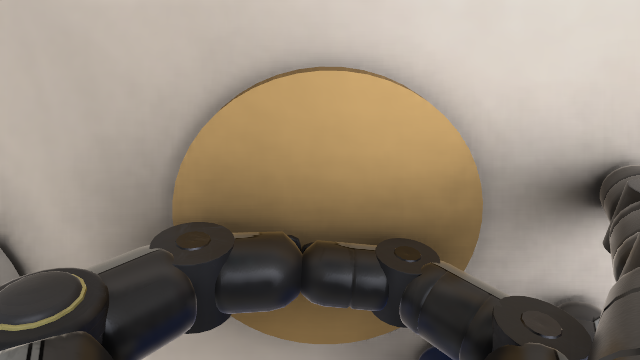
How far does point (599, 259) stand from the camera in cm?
15.8

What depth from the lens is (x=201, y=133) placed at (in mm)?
125

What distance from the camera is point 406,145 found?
12.8 cm

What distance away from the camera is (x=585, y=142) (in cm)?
13.9

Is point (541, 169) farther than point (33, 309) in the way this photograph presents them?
Yes

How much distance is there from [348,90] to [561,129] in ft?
0.257

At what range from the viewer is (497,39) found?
0.125 meters

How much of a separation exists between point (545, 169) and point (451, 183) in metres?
0.039

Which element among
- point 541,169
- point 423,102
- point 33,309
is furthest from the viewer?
point 541,169

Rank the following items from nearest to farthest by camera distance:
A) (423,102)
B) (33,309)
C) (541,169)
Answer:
(33,309) < (423,102) < (541,169)

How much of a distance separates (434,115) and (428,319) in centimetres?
6.2

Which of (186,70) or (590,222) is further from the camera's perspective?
(590,222)

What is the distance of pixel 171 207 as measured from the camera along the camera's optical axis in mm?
146

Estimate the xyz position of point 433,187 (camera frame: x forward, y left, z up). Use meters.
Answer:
(0.134, -0.039, -0.003)

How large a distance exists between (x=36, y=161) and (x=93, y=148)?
2.2cm

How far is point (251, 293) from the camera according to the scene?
119 mm

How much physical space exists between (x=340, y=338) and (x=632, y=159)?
5.08 inches

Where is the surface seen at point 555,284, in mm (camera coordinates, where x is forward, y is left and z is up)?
(163, -99, -44)

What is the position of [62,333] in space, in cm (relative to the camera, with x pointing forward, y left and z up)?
(8.4, 5.6, -3.3)

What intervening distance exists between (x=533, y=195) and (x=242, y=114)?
4.36 inches

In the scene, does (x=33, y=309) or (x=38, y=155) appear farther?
(x=38, y=155)

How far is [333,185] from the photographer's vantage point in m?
0.133

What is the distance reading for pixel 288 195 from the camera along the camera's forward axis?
13.4 centimetres
